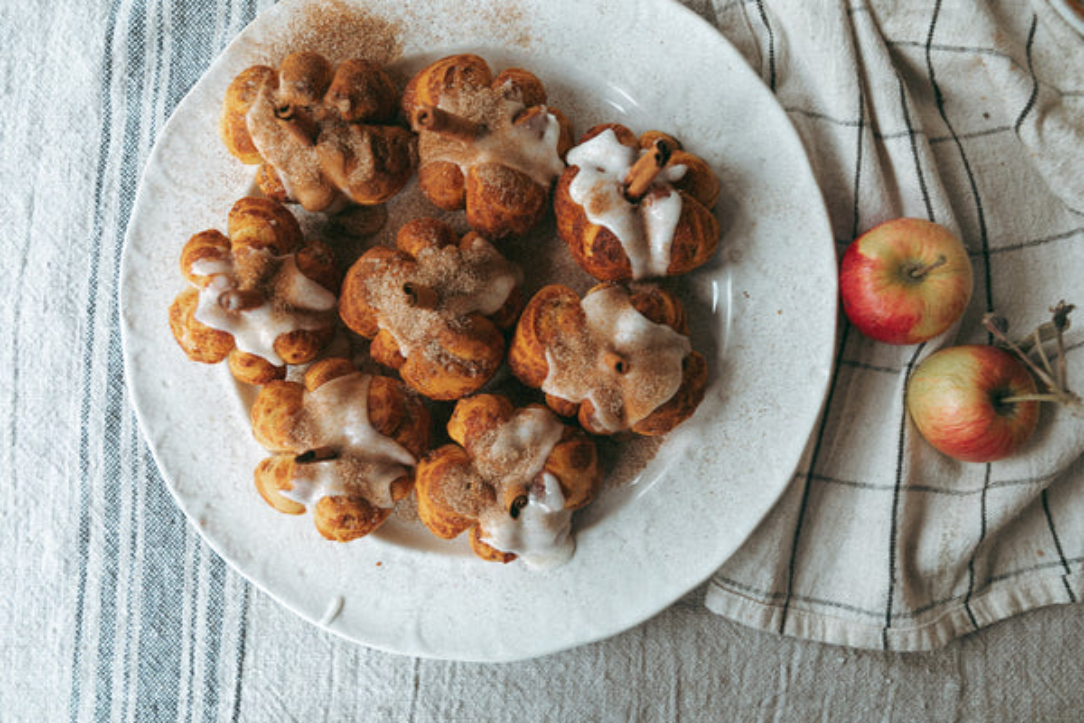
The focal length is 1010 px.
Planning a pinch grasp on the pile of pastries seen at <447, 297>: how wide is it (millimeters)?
~215mm
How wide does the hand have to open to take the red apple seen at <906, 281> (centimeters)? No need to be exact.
~6cm
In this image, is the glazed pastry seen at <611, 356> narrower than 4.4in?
yes
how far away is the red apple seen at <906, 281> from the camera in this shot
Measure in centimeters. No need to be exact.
~44cm
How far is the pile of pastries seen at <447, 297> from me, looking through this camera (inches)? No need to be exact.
~17in
